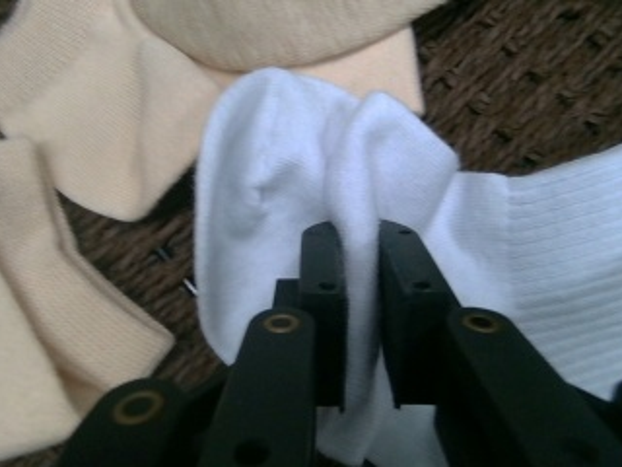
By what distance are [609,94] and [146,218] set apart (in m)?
0.147

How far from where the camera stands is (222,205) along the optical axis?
8.6 cm

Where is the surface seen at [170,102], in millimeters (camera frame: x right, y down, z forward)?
(-36, -34, 109)

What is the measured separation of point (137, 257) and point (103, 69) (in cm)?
5.2

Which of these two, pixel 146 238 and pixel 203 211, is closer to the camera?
pixel 203 211

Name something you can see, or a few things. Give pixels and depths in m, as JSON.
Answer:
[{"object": "white sock", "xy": [325, 164], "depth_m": 0.089}, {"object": "beige socks", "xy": [45, 146], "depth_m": 0.109}]

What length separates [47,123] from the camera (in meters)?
0.111

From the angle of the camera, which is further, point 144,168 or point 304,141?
point 144,168

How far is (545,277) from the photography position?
0.106m

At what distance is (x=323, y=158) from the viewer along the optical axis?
8.8 centimetres

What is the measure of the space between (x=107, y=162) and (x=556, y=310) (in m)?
0.122

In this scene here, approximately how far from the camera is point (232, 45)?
109 millimetres

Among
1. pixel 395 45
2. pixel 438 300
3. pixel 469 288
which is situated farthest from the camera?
pixel 395 45

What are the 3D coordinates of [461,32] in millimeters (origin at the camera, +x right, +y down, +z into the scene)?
(48, -65, 135)

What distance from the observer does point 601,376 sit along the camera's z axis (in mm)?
96

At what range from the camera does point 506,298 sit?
10.4cm

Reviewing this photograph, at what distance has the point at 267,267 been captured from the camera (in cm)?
9.0

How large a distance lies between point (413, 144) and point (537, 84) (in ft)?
0.237
